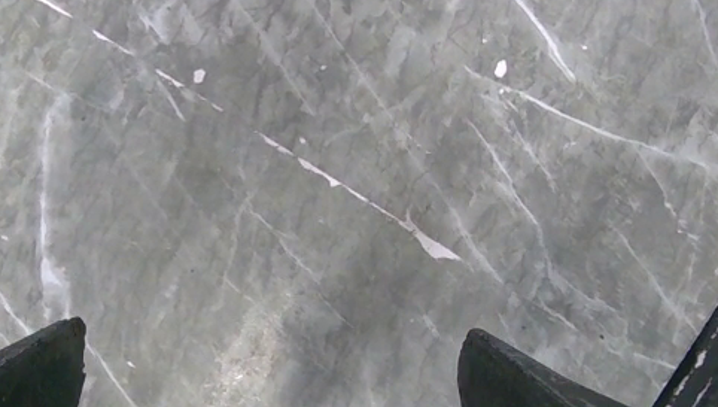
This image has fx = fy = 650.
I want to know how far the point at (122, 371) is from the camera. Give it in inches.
Roughly 11.4 in from the viewpoint.

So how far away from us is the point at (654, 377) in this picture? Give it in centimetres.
28.4 cm.

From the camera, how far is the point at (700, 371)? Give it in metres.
Its depth is about 0.283 m.

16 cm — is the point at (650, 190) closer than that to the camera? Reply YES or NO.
NO.

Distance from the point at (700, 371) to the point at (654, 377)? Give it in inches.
Best guess: 0.7 in.

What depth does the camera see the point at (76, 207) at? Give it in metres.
It's 0.305 m away.

